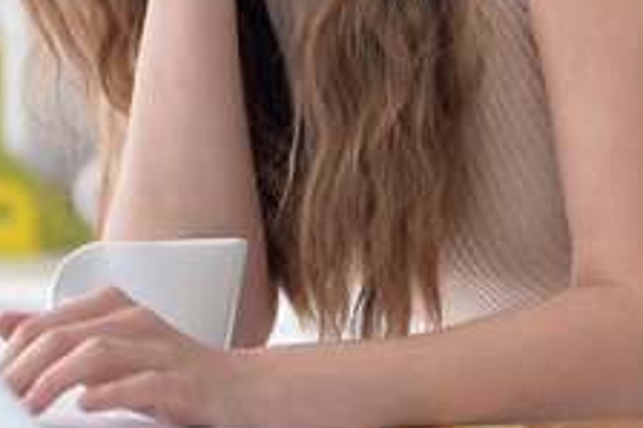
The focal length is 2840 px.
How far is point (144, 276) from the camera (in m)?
1.467
